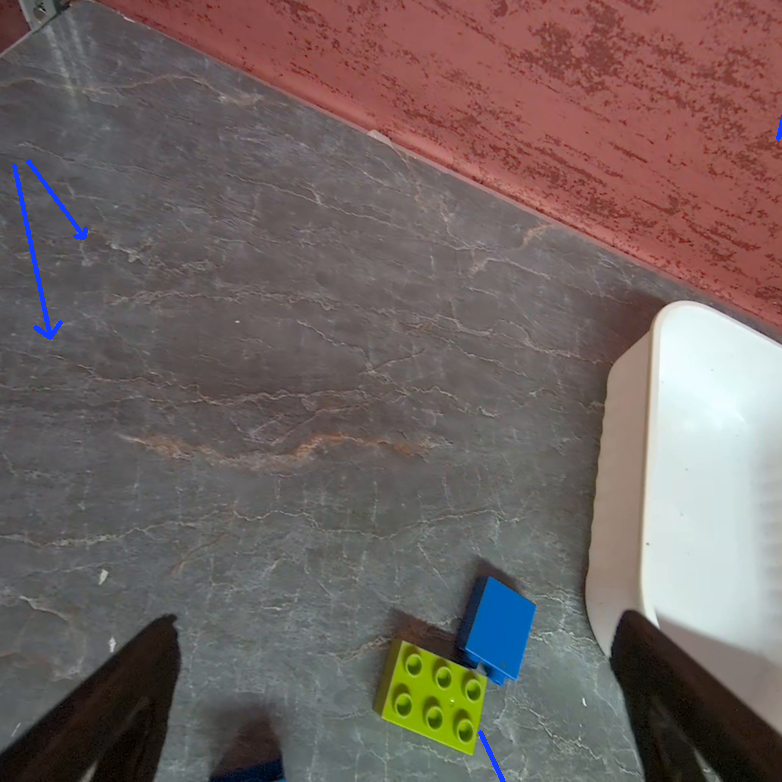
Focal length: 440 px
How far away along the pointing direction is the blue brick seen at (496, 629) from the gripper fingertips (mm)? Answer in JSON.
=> {"value_mm": 96}
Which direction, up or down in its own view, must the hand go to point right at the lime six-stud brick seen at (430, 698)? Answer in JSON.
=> {"value": "down"}
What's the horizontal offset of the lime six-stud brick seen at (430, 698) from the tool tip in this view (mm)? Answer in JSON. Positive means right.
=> {"right_mm": 18}
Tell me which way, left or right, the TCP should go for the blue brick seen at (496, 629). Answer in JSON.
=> {"value": "right"}
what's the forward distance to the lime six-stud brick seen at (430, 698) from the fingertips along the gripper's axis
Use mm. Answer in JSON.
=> {"value_mm": 66}
